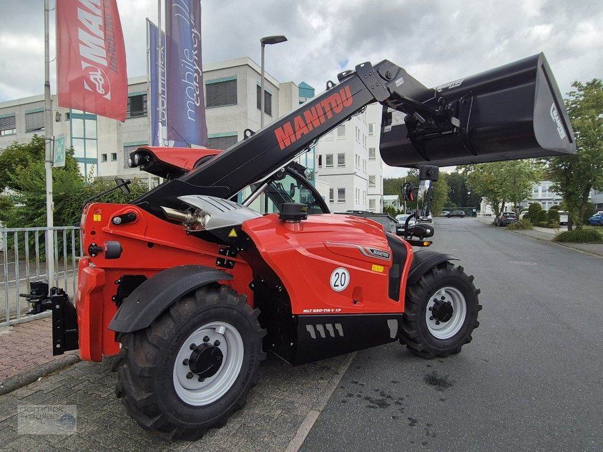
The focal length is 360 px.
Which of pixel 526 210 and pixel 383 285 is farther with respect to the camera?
pixel 526 210

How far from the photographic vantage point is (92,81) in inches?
252

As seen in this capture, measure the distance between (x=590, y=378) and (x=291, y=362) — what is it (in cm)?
292

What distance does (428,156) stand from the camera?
4824mm

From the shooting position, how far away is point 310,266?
2.88 m

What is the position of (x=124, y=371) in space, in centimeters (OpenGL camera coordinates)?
(-115, -94, -234)

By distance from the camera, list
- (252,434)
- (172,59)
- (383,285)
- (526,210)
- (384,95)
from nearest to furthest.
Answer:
(252,434), (383,285), (384,95), (172,59), (526,210)

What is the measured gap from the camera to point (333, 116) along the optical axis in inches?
144

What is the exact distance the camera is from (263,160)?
3.32m

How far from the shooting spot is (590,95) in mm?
18703

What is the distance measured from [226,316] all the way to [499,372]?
283 centimetres

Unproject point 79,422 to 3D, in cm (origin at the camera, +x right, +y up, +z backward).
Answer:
(-164, -146, -267)

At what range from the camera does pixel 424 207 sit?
3.64 meters

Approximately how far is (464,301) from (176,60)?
822 cm

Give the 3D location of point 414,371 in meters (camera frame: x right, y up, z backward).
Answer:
(1.12, -1.44, -3.59)

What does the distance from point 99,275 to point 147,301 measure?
0.58 metres

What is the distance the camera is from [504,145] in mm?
3969

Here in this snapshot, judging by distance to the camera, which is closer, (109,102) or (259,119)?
(109,102)

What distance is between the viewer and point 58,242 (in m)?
7.41

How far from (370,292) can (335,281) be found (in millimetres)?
428

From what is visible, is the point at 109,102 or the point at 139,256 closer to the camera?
the point at 139,256

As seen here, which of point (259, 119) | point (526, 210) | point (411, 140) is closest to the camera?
point (411, 140)

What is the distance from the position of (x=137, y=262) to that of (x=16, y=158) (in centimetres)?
2441
